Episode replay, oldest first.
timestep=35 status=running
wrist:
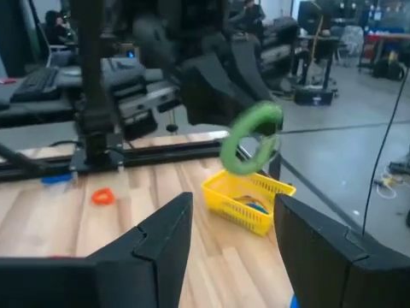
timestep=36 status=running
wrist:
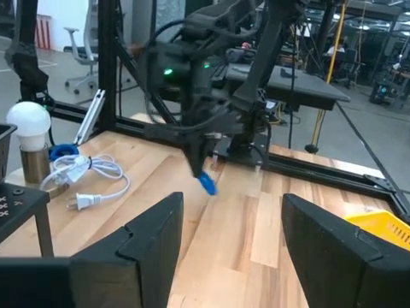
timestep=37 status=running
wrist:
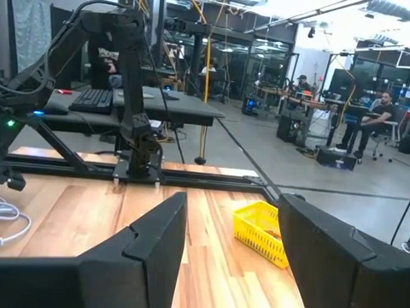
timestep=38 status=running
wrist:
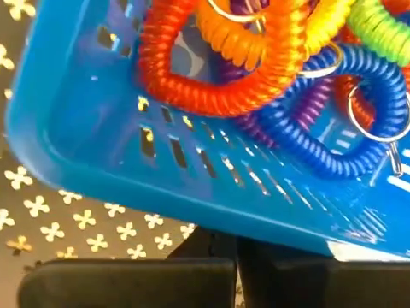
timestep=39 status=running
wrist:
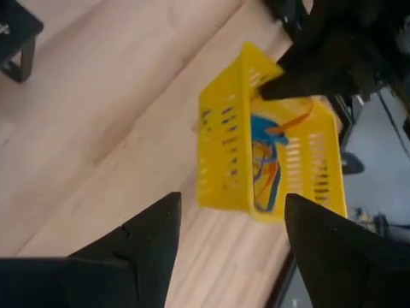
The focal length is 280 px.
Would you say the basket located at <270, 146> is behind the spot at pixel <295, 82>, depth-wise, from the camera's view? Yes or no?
Yes.
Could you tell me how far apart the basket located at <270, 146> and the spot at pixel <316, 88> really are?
Approximately 0.06 metres.
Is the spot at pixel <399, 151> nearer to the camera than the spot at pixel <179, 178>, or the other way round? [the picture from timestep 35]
The spot at pixel <179, 178>.
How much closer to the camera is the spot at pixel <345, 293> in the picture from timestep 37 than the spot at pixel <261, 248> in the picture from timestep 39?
0.44 metres.
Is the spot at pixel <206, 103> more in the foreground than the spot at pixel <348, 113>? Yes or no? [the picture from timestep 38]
Yes.
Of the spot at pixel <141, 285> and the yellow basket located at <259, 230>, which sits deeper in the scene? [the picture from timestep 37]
The yellow basket located at <259, 230>.
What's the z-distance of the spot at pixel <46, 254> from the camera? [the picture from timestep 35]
Approximately 0.44 metres.
